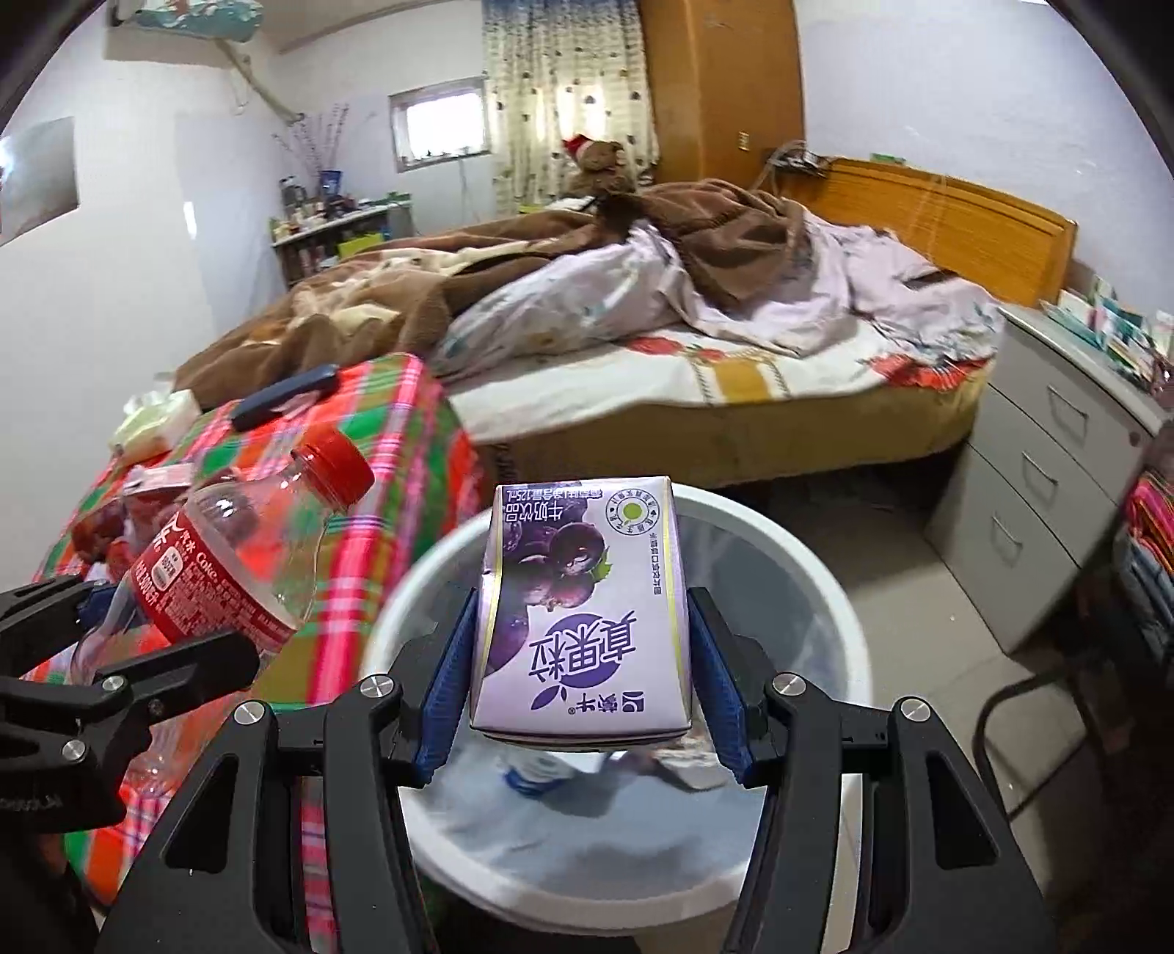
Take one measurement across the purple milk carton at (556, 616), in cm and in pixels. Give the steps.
Actual size ≈ 5.0 cm
Edges: (478, 618), (688, 613)
Size in the image = √((688 - 478)² + (618 - 613)²) = 210 px
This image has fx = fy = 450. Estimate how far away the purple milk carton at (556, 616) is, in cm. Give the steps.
Depth = focal length · actual size / size in the image = 450 · 5.0 / 210 = 10.7 cm
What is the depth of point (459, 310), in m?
0.638
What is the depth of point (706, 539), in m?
0.265
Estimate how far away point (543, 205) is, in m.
2.220
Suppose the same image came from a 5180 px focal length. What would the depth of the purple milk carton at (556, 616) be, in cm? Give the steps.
Depth = focal length · actual size / size in the image = 5180 · 5.0 / 210 = 123.3 cm
